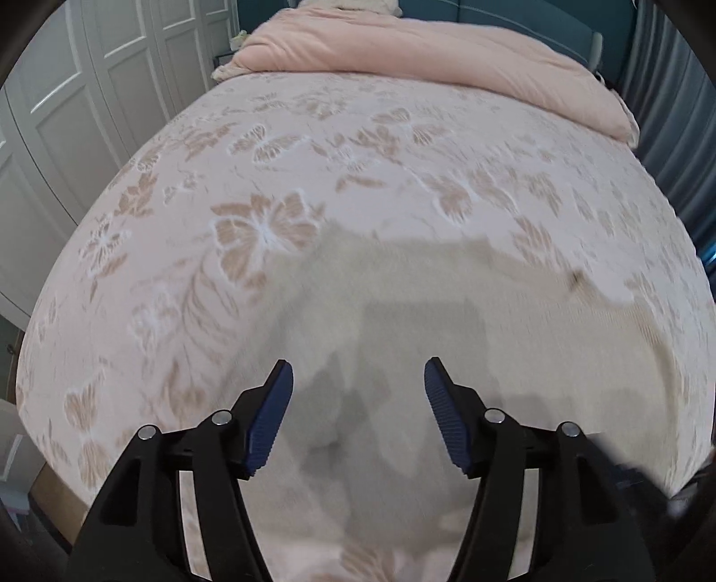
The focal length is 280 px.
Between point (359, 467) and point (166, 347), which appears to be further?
point (166, 347)

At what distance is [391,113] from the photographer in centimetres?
45.8

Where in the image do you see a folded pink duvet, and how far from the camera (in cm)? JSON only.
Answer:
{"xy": [425, 58], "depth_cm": 55.8}

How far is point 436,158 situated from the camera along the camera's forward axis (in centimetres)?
37.7

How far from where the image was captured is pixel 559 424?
179mm

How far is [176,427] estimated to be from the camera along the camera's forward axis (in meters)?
0.17

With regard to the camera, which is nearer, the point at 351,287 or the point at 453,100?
the point at 351,287

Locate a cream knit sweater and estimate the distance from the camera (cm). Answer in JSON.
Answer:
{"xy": [448, 323], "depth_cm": 23.7}

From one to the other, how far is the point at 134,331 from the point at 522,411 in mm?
374

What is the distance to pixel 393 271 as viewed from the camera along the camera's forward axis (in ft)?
0.87

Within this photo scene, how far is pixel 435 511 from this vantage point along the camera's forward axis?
0.509ft

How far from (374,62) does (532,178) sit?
553mm

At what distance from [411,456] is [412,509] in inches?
1.78

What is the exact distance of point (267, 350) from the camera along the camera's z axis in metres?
0.22

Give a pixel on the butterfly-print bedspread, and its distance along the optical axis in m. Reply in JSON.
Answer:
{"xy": [313, 157], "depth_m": 0.362}

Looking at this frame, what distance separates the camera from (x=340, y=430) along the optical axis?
18.9 centimetres

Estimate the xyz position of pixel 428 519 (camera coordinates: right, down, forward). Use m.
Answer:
(0.054, 0.173, 0.151)

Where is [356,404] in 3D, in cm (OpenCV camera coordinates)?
(-0.1, 8.7, 20.1)

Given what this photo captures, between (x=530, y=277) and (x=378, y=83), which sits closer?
(x=530, y=277)
